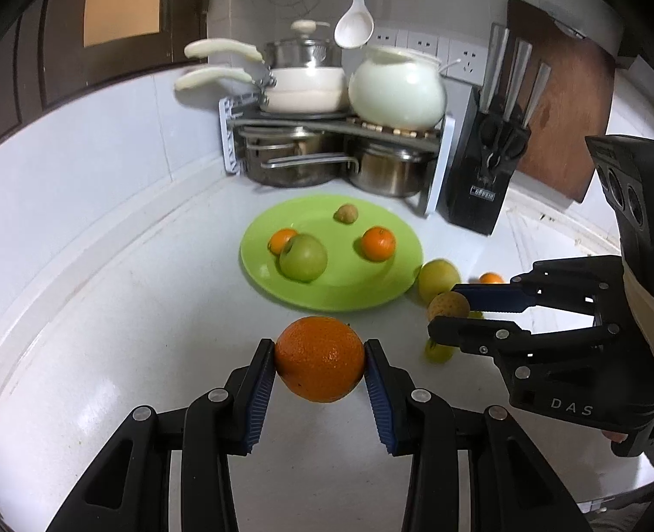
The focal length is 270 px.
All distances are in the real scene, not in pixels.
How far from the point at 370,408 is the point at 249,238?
0.237m

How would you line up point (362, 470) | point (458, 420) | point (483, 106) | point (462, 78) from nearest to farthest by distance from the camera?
1. point (458, 420)
2. point (362, 470)
3. point (483, 106)
4. point (462, 78)

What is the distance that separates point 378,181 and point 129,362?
451mm

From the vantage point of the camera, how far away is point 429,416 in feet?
0.214

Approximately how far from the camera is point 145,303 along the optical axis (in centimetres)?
25.5

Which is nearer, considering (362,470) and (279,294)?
(362,470)

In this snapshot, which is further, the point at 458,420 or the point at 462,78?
the point at 462,78

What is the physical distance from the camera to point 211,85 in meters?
0.382

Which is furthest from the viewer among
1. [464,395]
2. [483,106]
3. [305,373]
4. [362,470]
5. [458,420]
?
[483,106]

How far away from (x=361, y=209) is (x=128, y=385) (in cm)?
37.5

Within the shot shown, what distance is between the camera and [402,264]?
0.304 m

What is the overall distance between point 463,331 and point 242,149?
0.518 meters

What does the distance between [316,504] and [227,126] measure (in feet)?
1.833

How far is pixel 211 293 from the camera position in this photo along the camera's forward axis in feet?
0.905

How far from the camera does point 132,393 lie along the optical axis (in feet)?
0.576

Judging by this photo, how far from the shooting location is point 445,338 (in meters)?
0.136

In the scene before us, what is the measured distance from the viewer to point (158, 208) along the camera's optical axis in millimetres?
377

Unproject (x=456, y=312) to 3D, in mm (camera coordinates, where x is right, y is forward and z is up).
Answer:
(79, 146, -28)

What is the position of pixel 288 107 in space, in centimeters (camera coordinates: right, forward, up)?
(-6.3, 38.7, 26.8)

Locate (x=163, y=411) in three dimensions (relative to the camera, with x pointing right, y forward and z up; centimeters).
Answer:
(-14.1, 17.1, -12.4)

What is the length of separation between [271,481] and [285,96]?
49.9 cm

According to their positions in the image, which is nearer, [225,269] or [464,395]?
[464,395]

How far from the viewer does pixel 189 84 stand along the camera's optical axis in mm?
310
